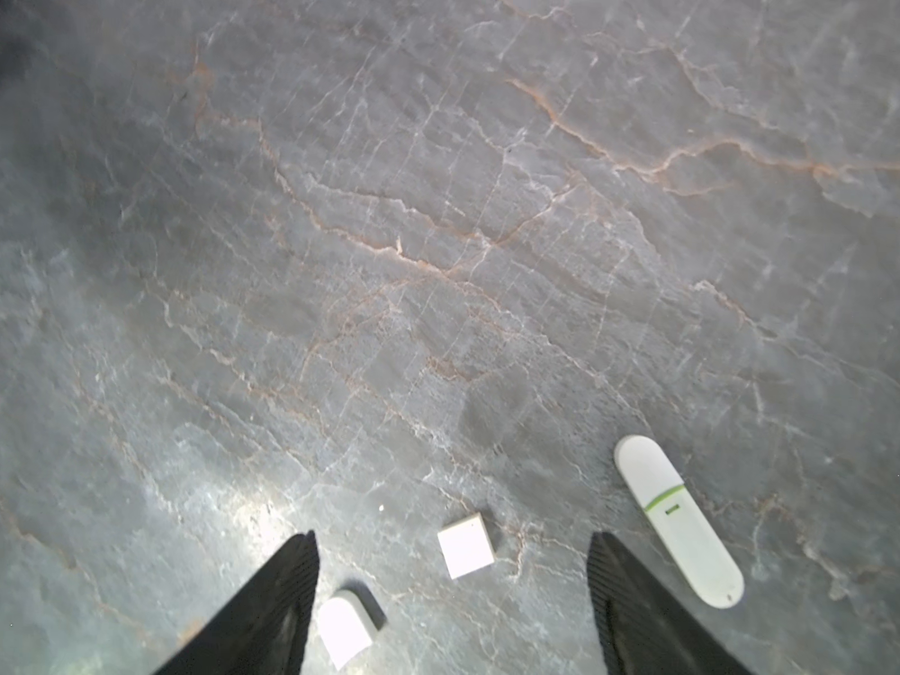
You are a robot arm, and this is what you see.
The physical width of the square white cap at (466, 545) comes out to 1.9 cm.
Relative to the camera, the square white cap at (466, 545) sits at a depth of 14.4 cm.
The camera is separated from the rounded white cap at (343, 630) by 14.5 cm.
